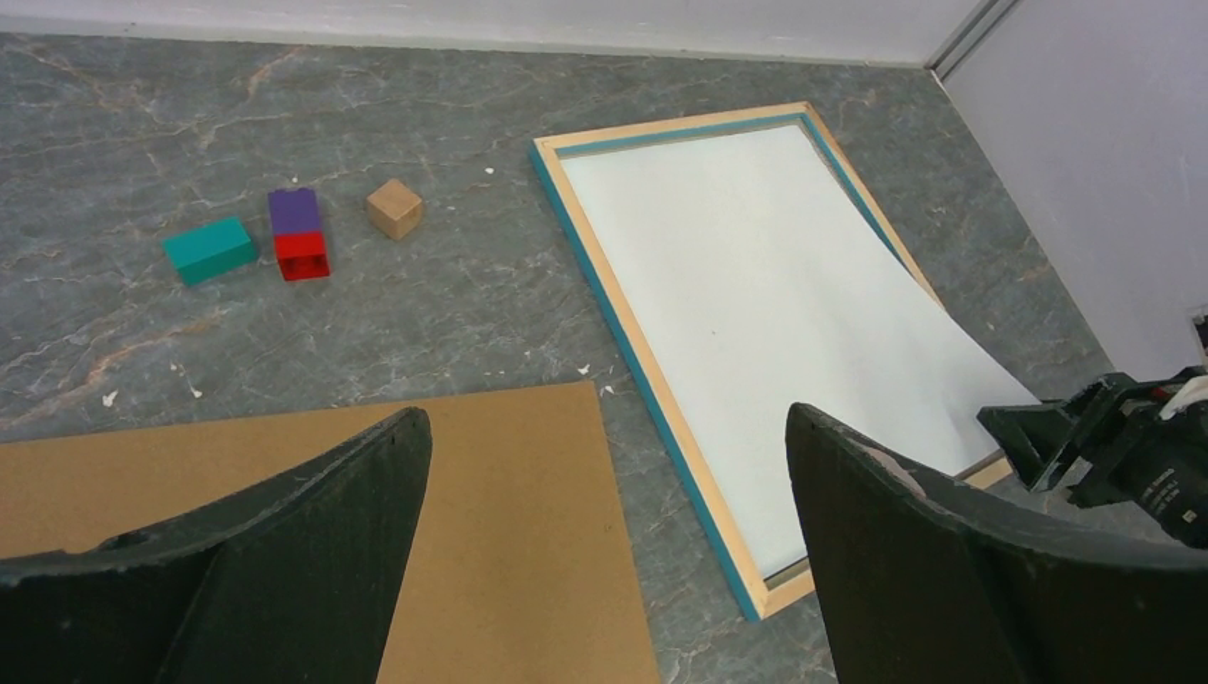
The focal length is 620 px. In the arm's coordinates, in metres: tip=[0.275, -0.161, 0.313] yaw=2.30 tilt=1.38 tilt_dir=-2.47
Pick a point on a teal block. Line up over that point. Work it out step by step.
Teal block: pixel (207, 250)
Going straight down, the gripper lands at: (482, 580)
Offset right in the picture ≈ -0.210 m
Offset up in the picture ≈ 0.204 m
Picture right, in the arm's axes = (cos(yaw), sin(yaw)) = (cos(2.30), sin(2.30)) = (-0.666, 0.746)
Picture up, in the arm's axes = (-sin(yaw), cos(yaw)) = (-0.746, -0.666)
Move = offset right × picture right + offset up × picture up = -0.210 × (-0.666, 0.746) + 0.204 × (-0.746, -0.666) = (-0.012, -0.293) m
New position = tip + move = (0.275, -0.161) + (-0.012, -0.293) = (0.263, -0.454) m
Distance to move = √((-0.012)² + (-0.293)²) = 0.293 m
Lined up to begin with (within 0.02 m)? 0.293 ≥ 0.02, so no
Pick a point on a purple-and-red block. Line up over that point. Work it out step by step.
Purple-and-red block: pixel (295, 220)
Going straight down, the gripper lands at: (482, 580)
Offset right in the picture ≈ -0.158 m
Offset up in the picture ≈ 0.234 m
Picture right, in the arm's axes = (cos(yaw), sin(yaw)) = (cos(2.30), sin(2.30)) = (-0.666, 0.746)
Picture up, in the arm's axes = (-sin(yaw), cos(yaw)) = (-0.746, -0.666)
Move = offset right × picture right + offset up × picture up = -0.158 × (-0.666, 0.746) + 0.234 × (-0.746, -0.666) = (-0.069, -0.274) m
New position = tip + move = (0.275, -0.161) + (-0.069, -0.274) = (0.206, -0.435) m
Distance to move = √((-0.069)² + (-0.274)²) = 0.283 m
Lined up to begin with (within 0.02 m)? 0.283 ≥ 0.02, so no
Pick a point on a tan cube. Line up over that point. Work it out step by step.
Tan cube: pixel (396, 205)
Going straight down, the gripper lands at: (482, 580)
Offset right in the picture ≈ -0.093 m
Offset up in the picture ≈ 0.263 m
Picture right, in the arm's axes = (cos(yaw), sin(yaw)) = (cos(2.30), sin(2.30)) = (-0.666, 0.746)
Picture up, in the arm's axes = (-sin(yaw), cos(yaw)) = (-0.746, -0.666)
Move = offset right × picture right + offset up × picture up = -0.093 × (-0.666, 0.746) + 0.263 × (-0.746, -0.666) = (-0.134, -0.245) m
New position = tip + move = (0.275, -0.161) + (-0.134, -0.245) = (0.141, -0.406) m
Distance to move = √((-0.134)² + (-0.245)²) = 0.279 m
Lined up to begin with (within 0.02 m)? 0.279 ≥ 0.02, so no
